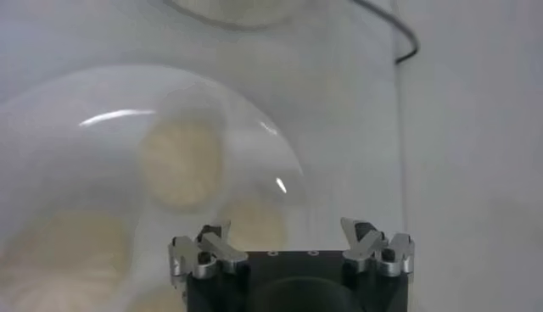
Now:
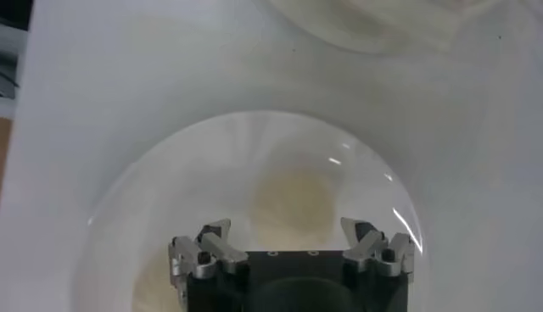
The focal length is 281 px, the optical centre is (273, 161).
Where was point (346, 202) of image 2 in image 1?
[231, 146]
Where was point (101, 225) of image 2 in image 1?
out of view
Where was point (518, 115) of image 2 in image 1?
[349, 77]
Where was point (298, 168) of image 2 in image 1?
[182, 118]
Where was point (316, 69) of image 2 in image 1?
[187, 35]
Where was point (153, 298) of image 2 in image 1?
[32, 272]
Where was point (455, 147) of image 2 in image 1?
[311, 100]
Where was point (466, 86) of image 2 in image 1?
[310, 54]
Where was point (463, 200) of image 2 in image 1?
[325, 142]
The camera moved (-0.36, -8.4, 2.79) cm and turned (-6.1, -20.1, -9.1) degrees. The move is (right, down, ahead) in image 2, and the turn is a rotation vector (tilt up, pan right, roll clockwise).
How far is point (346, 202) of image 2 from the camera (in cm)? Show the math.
In image 1: (231, 146)
Lens distortion: small
Corrected for the turn = (231, 146) rotated by (6.1, 20.1, 9.1) degrees = (336, 117)
Disparity in y = 117 - 202 = -85 px
Pixels from centre = 117 - 161 = -44 px
Depth = (focal length · move down - pixels from centre · move ahead) / disparity = (281 · (-8.4) - (-44) · 2.79) / (-85) = (-2360.4 - (-122.76)) / (-85) = -2237.64 / (-85) = 26.3 cm
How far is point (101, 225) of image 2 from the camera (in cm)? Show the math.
In image 1: out of view, so can't triangulate
Depth ≈ 22.7 cm
